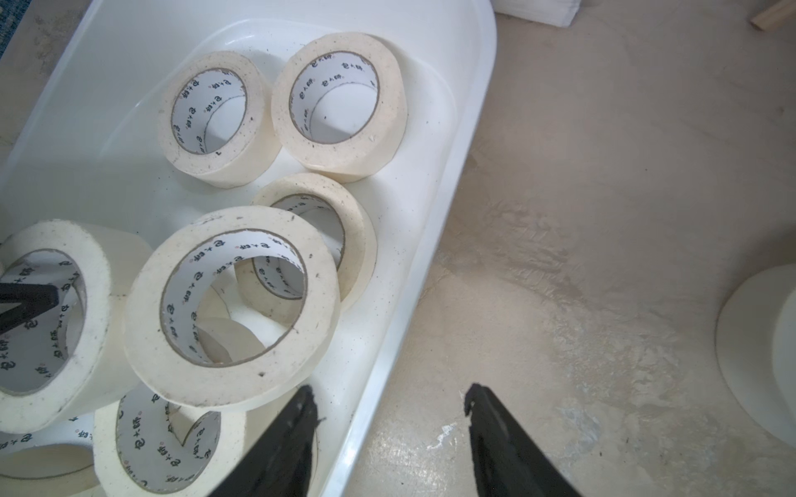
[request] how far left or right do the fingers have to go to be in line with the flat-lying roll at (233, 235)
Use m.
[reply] 0.107 meters to the left
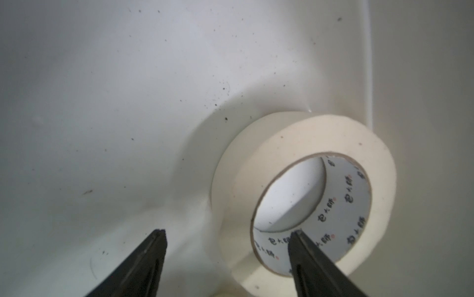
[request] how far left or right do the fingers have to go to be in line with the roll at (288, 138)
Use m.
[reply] 0.030 meters to the right
